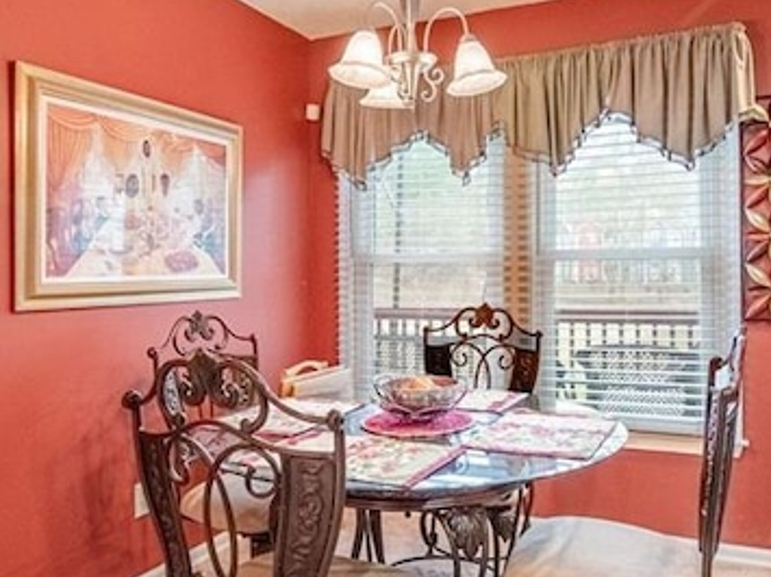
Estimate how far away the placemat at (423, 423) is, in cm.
211.9
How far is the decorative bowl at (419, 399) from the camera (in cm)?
217.4
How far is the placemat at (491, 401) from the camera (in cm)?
245.7
